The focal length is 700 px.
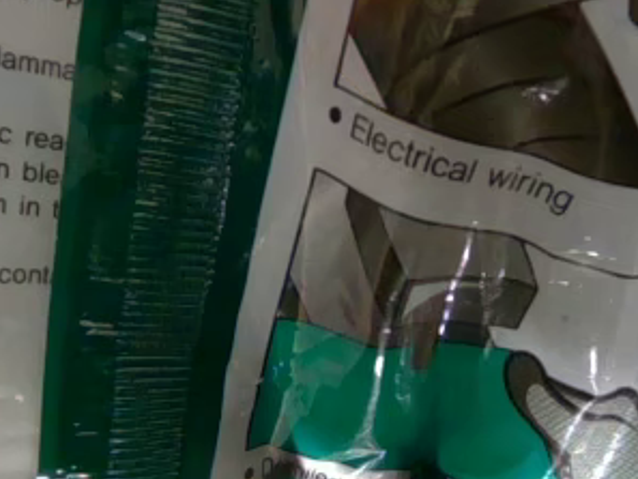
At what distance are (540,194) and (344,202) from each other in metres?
0.019

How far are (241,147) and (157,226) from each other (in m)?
0.012

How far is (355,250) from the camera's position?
0.073 meters

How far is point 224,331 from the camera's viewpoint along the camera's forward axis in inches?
3.10

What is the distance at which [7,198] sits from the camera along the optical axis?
0.069 meters

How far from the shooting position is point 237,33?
66 millimetres

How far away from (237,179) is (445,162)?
0.069 ft

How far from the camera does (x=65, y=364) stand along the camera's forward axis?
75 millimetres

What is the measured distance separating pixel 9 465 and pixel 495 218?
0.060 meters

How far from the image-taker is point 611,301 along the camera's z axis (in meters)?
0.072

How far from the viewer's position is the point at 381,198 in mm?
70

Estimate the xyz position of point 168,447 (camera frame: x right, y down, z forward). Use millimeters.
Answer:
(-18, 25, 82)

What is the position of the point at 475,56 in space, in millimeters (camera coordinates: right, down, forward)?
(14, -17, 63)

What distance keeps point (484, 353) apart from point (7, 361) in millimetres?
51

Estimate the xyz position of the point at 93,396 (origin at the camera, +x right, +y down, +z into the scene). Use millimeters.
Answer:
(-25, 17, 77)

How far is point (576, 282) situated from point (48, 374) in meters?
0.057

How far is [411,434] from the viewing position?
8.1 cm

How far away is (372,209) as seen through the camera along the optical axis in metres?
0.071
